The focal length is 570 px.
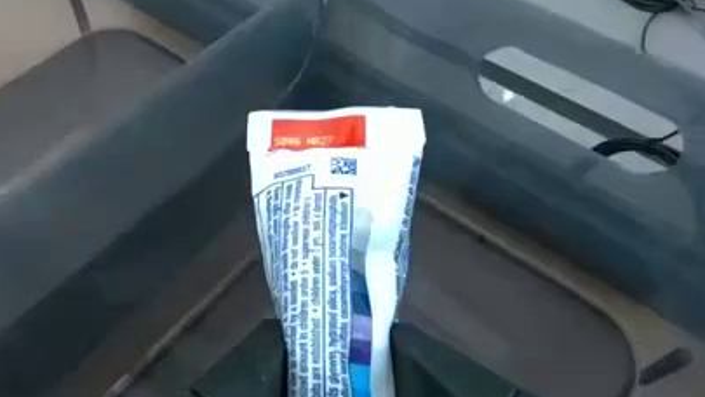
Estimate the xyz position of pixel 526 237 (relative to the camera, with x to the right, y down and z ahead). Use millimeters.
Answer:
(60, 14, 206)

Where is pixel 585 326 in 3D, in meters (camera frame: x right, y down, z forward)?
(0.074, 0.042, 0.191)

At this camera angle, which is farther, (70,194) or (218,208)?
(218,208)

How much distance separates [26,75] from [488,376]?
236 millimetres

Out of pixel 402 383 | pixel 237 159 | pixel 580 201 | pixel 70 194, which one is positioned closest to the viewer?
pixel 402 383

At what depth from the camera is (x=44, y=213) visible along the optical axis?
10.9cm

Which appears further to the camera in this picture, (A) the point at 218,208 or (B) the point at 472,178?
(B) the point at 472,178

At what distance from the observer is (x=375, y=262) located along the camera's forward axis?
97mm

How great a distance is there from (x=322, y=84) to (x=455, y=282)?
0.260ft

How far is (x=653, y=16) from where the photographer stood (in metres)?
1.800

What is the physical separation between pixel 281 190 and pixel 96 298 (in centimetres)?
7.4

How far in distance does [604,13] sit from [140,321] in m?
1.911

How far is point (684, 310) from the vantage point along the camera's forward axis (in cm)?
19.0

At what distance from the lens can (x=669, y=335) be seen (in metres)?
0.191

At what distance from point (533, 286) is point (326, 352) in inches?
4.94

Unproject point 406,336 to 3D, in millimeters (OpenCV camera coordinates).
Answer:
(9, 23, 94)

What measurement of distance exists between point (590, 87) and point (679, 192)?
37 mm

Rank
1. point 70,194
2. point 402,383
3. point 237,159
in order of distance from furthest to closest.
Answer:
point 237,159 > point 70,194 > point 402,383

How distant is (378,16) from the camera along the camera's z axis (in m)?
0.170

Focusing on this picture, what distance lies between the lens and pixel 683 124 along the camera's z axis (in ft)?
0.512

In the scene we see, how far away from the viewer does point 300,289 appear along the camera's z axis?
9.4 cm

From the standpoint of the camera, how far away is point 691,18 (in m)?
1.826

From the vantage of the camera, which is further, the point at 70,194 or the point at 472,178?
the point at 472,178
